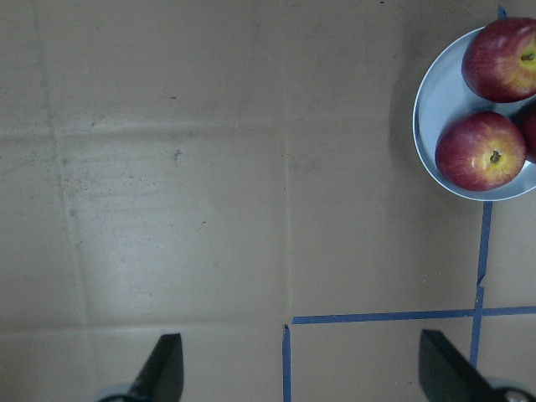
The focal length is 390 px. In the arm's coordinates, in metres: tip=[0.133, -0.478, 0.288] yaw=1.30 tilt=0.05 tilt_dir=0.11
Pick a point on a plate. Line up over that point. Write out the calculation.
Plate: at (445, 100)
Where the gripper would land: (277, 215)
Gap right in the image ≈ 0.184 m
Gap up in the image ≈ 0.123 m
Image right, in the arm's axes = (cos(yaw), sin(yaw)) = (cos(1.30), sin(1.30)) = (0.267, 0.964)
Image up, in the arm's axes = (-sin(yaw), cos(yaw)) = (-0.964, 0.267)
Move = gap right × image right + gap up × image up = 0.184 × (0.267, 0.964) + 0.123 × (-0.964, 0.267) = (-0.069, 0.210) m
Goal = tip + move = (0.133, -0.478) + (-0.069, 0.210) = (0.064, -0.268) m
Length of the move = √((-0.069)² + 0.210²) = 0.221 m
Lined up already (within 0.02 m)? 0.221 ≥ 0.02, so no
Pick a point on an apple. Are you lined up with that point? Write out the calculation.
Apple: at (481, 151)
Where the gripper would land: (277, 215)
Gap right in the image ≈ 0.192 m
Gap up in the image ≈ 0.069 m
Image right, in the arm's axes = (cos(yaw), sin(yaw)) = (cos(1.30), sin(1.30)) = (0.267, 0.964)
Image up, in the arm's axes = (-sin(yaw), cos(yaw)) = (-0.964, 0.267)
Move = gap right × image right + gap up × image up = 0.192 × (0.267, 0.964) + 0.069 × (-0.964, 0.267) = (-0.015, 0.204) m
Goal = tip + move = (0.133, -0.478) + (-0.015, 0.204) = (0.118, -0.274) m
Length of the move = √((-0.015)² + 0.204²) = 0.205 m
Lined up (within 0.02 m)? 0.205 ≥ 0.02, so no
